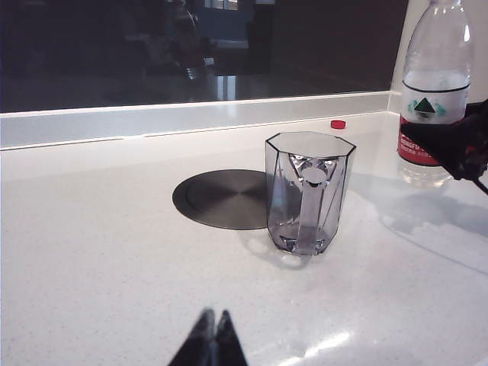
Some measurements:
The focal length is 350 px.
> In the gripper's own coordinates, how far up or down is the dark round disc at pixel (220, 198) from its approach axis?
148 mm down
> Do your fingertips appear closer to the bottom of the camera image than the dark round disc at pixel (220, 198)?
yes
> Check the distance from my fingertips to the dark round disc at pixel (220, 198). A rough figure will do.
342 mm
